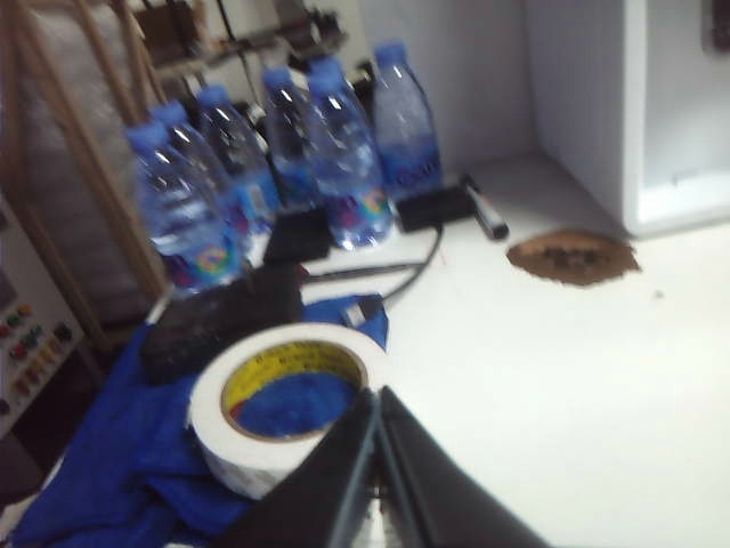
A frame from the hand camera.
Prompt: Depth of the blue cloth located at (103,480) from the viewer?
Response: 31.8 cm

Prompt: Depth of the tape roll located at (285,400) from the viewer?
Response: 32.3 cm

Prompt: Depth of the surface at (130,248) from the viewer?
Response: 183.4 cm

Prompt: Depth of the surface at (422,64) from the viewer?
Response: 62.1 cm

